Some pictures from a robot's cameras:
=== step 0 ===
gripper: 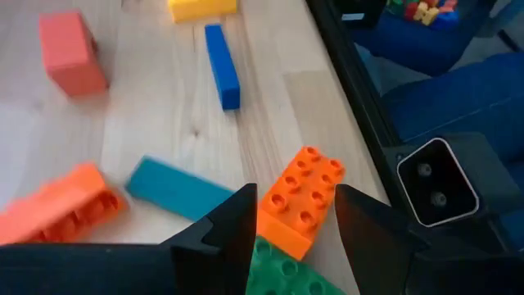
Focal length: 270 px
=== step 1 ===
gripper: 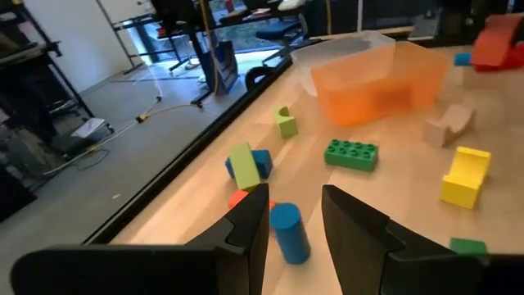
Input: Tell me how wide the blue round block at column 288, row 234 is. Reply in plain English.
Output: Just about 0.027 metres.
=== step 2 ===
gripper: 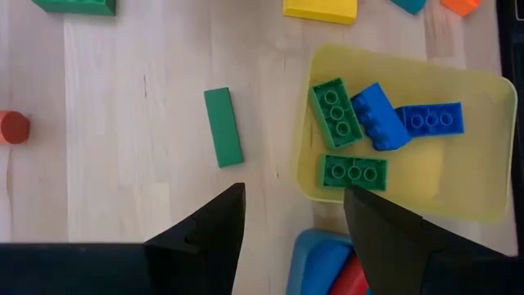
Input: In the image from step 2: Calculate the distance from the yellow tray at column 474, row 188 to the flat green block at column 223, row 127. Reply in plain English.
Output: The distance is about 0.253 metres.
